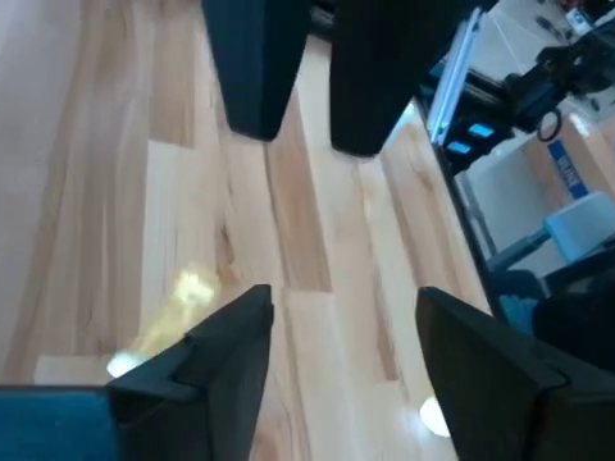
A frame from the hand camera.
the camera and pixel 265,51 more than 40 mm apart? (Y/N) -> Y
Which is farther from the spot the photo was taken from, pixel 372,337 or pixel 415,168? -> Pixel 415,168
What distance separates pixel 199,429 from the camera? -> 55 mm
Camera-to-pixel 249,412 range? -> 82 mm
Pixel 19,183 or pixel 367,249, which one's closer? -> Pixel 19,183
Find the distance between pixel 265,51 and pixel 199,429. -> 70 mm
